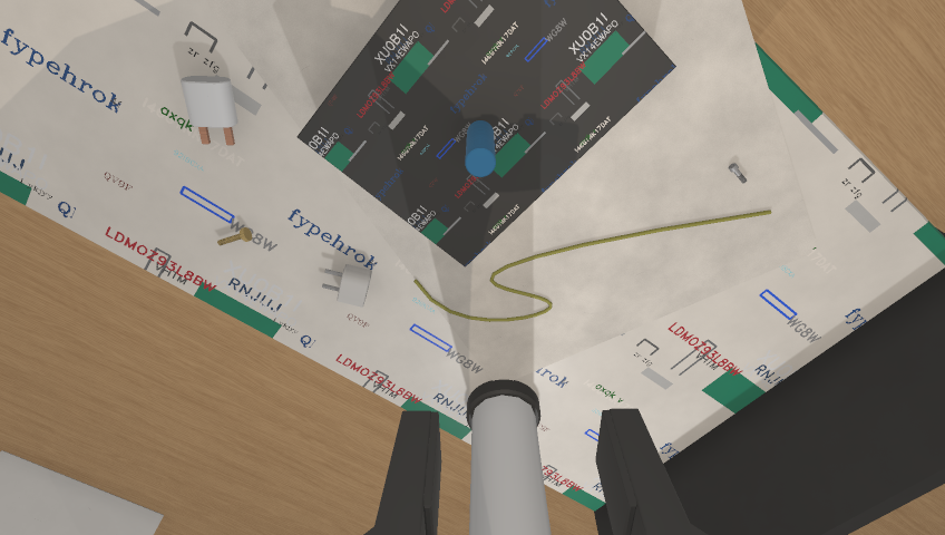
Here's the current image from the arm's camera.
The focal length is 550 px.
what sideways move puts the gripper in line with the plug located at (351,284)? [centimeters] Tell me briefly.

13.5 centimetres to the left, roughly.

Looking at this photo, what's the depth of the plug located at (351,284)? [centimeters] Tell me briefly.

Roughly 56.0 centimetres.

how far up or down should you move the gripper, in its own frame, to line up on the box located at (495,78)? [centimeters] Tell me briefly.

2.2 centimetres up in the tool frame.

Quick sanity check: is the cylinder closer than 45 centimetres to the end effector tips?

Yes

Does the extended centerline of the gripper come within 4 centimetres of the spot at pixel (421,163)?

No

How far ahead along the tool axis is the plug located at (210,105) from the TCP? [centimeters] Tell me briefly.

Approximately 37.8 centimetres.

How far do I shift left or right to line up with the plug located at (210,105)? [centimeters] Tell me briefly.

23.5 centimetres to the left or so.

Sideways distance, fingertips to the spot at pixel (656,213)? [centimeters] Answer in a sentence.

I'd say 17.0 centimetres to the right.

